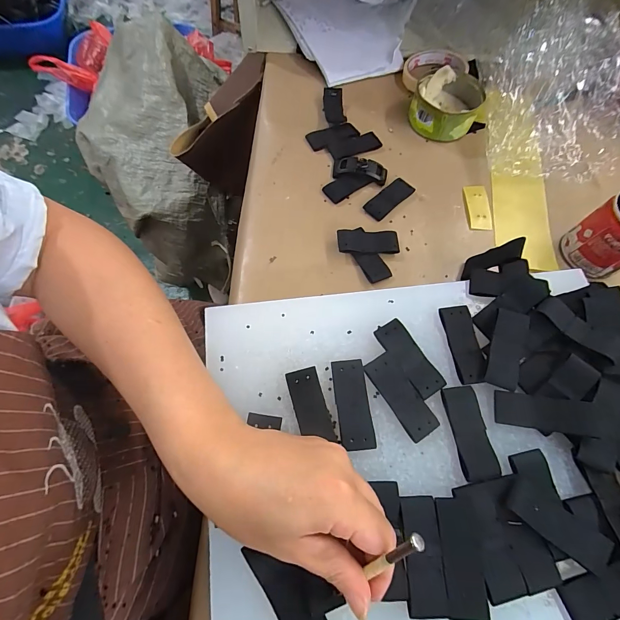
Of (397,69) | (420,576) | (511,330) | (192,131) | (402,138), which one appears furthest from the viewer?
(192,131)

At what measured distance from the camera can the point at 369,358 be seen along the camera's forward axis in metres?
0.27

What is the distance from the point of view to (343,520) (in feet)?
0.55

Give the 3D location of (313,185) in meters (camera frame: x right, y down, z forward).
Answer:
(0.004, -0.147, 0.390)

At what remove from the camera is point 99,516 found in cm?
25.1

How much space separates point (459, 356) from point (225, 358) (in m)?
0.19

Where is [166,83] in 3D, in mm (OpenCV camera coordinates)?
(-339, -534, 777)

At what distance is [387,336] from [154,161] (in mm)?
780

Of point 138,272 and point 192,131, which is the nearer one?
point 138,272

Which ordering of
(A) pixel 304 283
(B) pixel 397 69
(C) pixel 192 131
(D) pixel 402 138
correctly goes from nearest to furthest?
(A) pixel 304 283, (D) pixel 402 138, (B) pixel 397 69, (C) pixel 192 131

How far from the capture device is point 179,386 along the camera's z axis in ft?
0.66

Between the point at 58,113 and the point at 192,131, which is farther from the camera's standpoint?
the point at 58,113

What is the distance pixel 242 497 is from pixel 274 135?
41.3cm

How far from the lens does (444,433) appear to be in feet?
0.83

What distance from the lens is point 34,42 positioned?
1.58 m

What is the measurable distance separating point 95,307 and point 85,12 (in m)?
2.67

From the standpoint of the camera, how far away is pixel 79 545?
0.22 metres

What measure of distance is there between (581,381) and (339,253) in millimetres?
233

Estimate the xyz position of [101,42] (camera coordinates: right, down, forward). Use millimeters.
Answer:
(-807, -1035, 1277)

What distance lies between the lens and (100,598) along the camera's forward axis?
26.1cm

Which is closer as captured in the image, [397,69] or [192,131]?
[397,69]

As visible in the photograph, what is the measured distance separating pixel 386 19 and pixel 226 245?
1.854 ft

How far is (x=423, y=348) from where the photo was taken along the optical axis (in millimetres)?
277
